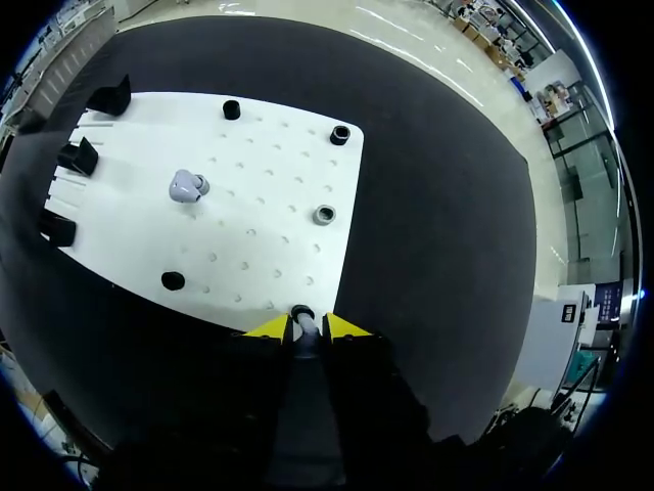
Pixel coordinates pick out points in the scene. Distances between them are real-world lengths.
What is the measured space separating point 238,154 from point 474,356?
0.964ft

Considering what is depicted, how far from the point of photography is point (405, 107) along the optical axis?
0.18m

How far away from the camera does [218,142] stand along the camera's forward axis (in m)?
0.13

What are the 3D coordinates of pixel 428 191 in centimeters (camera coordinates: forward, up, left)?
(16.6, 4.1, -9.9)

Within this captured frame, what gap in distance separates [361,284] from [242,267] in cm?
7.8

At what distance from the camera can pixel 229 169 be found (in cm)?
12.8

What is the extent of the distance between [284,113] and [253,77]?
0.190 ft

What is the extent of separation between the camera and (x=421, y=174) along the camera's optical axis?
16.7 cm

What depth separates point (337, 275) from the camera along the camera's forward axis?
134mm

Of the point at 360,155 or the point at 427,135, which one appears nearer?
the point at 360,155

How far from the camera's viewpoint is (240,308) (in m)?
0.12

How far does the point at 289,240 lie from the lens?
5.14 inches

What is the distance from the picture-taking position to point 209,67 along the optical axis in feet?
0.46

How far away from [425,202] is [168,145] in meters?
0.21

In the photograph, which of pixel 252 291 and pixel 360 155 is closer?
pixel 252 291

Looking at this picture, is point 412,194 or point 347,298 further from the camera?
point 412,194

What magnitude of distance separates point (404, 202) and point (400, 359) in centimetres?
12.5

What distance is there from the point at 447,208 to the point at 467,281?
0.242ft

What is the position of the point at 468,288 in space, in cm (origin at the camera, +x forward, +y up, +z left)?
(16.6, -4.8, -14.8)

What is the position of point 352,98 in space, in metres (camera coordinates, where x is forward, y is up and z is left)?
(0.163, 0.126, -0.034)

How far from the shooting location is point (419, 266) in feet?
0.51
